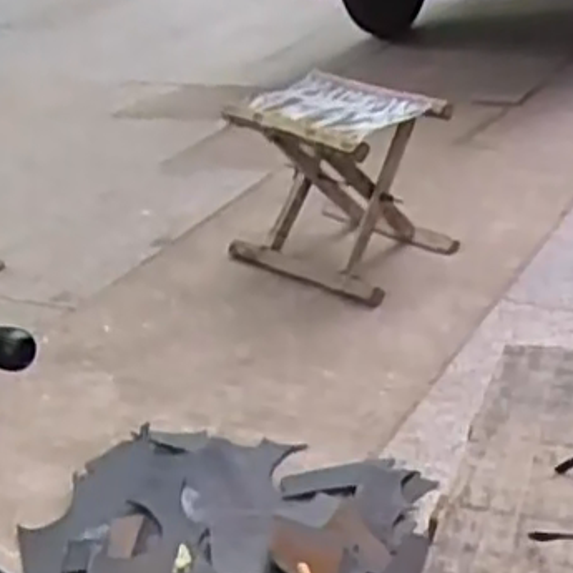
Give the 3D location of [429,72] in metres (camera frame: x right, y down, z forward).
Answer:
(0.318, -0.476, 2.175)

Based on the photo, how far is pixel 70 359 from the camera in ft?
4.728

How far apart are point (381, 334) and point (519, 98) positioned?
834 mm

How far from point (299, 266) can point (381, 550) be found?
62.6 centimetres

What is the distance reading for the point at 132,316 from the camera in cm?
151.3

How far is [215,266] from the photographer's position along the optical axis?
1613 millimetres

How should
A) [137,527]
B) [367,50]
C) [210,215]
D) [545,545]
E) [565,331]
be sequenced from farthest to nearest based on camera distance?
[367,50]
[210,215]
[565,331]
[137,527]
[545,545]

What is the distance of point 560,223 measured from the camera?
61.09 inches

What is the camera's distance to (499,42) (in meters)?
2.294

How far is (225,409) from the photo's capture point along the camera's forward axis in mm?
1269

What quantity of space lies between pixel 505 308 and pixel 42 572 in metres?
0.722

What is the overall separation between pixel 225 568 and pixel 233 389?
1.165 feet

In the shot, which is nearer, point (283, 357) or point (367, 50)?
point (283, 357)

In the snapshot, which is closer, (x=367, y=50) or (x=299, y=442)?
(x=299, y=442)

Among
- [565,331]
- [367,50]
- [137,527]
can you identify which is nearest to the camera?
[137,527]

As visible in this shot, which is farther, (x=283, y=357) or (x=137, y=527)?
(x=283, y=357)

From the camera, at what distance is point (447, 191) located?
1.632m

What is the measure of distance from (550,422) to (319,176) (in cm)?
77.9

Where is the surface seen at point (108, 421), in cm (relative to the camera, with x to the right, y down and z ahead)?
(-23.2, 17.7, 129.6)

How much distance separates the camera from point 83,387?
4.489 feet

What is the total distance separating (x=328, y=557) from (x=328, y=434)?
0.804 feet

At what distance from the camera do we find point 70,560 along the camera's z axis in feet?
3.399

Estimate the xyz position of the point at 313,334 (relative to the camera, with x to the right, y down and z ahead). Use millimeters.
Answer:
(39, 71, 1433)
